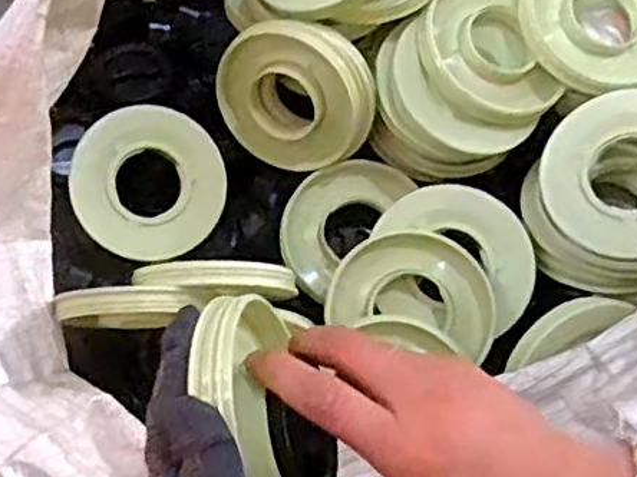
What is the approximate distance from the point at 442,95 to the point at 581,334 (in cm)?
21.3

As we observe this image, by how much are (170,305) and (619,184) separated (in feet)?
1.277

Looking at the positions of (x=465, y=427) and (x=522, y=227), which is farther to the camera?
(x=522, y=227)

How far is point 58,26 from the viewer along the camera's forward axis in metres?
0.609

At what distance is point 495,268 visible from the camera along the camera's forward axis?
652 mm

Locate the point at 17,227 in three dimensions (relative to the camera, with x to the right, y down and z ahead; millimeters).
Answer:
(-235, -9, 609)

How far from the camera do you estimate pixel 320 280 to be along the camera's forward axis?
0.671 m

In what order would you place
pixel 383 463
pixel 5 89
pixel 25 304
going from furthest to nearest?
1. pixel 25 304
2. pixel 5 89
3. pixel 383 463

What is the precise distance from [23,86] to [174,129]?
0.153 m

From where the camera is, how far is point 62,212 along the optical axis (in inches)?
27.10

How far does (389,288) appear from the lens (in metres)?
0.648

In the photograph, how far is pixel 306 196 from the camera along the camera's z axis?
700 mm

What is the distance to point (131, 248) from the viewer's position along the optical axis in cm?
66.2

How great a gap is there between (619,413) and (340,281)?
22.9 cm

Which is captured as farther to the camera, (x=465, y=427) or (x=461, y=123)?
(x=461, y=123)

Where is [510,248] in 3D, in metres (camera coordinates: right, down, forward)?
(0.152, 0.008, 0.656)

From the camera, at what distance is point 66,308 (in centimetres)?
59.3

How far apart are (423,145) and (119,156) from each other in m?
0.254

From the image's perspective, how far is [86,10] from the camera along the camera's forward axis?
2.017 feet

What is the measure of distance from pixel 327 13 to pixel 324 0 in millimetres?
11

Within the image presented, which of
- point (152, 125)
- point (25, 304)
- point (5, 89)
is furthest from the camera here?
point (152, 125)

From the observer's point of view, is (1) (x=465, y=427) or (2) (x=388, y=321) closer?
(1) (x=465, y=427)

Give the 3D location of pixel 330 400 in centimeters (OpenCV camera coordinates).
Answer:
(0.5, 6.8, 33.8)
